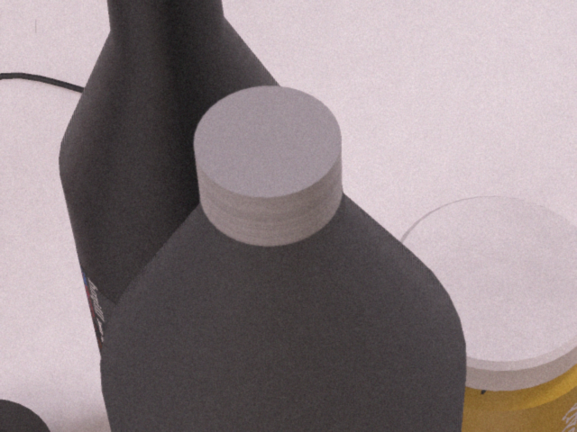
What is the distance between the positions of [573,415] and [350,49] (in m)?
0.302

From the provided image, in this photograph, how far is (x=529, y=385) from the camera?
0.496 metres

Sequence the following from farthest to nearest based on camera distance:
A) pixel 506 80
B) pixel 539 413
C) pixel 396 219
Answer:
pixel 506 80 → pixel 396 219 → pixel 539 413

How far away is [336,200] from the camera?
1.123 ft

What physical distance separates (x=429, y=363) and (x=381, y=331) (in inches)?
0.79

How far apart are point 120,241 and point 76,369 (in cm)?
20.6

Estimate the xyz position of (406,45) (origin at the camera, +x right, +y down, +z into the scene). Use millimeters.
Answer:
(55, -80, 781)

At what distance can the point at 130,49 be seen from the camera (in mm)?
448

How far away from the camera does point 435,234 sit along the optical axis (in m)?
0.517

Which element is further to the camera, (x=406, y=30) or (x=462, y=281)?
(x=406, y=30)

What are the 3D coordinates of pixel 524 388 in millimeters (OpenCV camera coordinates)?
(71, 52, 497)

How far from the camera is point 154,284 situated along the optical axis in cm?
37.4

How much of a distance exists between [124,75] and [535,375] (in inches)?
5.95

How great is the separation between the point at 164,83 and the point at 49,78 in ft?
1.086

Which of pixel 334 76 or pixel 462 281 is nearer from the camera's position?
pixel 462 281

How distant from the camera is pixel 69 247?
714 millimetres

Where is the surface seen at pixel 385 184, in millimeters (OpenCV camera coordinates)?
(43, -14, 730)

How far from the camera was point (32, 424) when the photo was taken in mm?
637

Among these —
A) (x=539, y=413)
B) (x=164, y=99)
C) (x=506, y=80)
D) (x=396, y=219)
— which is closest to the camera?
(x=164, y=99)

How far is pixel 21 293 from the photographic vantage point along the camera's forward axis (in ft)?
2.296

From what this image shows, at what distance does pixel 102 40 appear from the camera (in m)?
0.791

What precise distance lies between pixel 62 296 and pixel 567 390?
26.6 centimetres
